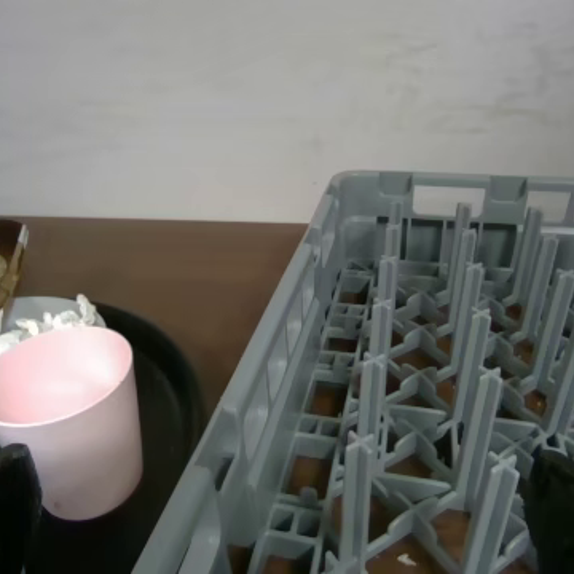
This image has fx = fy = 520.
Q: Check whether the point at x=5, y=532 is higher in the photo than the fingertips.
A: No.
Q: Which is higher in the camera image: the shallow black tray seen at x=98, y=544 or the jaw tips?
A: In the camera image, the jaw tips appear higher than the shallow black tray seen at x=98, y=544.
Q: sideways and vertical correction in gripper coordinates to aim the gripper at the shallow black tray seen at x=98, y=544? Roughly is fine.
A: Aligning the claw with the shallow black tray seen at x=98, y=544 in the tool frame takes 10 cm to the left and 16 cm down.
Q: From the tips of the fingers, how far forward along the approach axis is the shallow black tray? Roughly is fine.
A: In the gripper's forward direction, the gap from the tips to the shallow black tray measures 12 cm.
